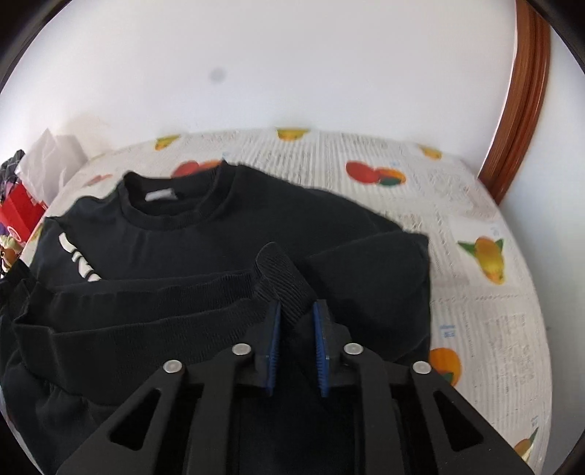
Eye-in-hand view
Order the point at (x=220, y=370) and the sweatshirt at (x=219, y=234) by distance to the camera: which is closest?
The point at (x=220, y=370).

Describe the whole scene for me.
A black garment is spread out on a table covered with a pale cloth that has a fruit pattern. Dark gripper fingers reach in from the bottom of the view over the garment. Behind the table is a plain wall, with a strip of reddish-brown fabric hanging at the right.

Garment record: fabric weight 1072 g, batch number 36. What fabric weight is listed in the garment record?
The listed fabric weight is 1072 g.

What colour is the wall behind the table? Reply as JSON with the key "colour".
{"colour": "white"}

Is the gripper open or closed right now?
The gripper looks closed or nearly closed, with its two fingers close together at the tips.

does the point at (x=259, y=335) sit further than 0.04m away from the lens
Yes.

